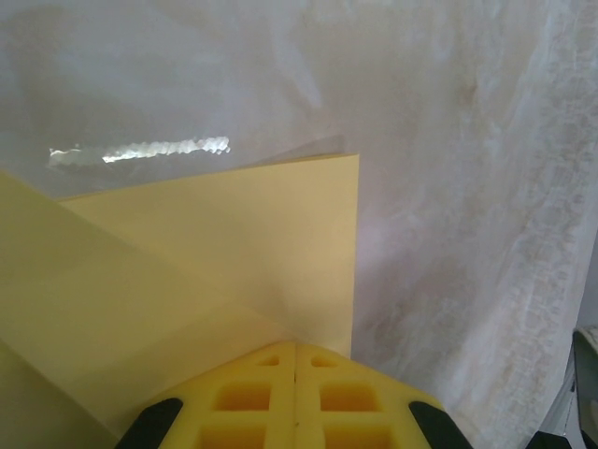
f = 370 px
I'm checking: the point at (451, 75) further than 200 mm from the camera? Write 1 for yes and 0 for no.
0
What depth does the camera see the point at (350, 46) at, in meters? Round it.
about 0.09 m
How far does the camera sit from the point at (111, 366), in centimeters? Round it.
about 6 cm
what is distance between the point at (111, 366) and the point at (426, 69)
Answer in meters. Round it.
about 0.11 m
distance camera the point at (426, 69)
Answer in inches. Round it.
about 4 in
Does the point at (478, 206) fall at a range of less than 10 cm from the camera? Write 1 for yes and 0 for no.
0
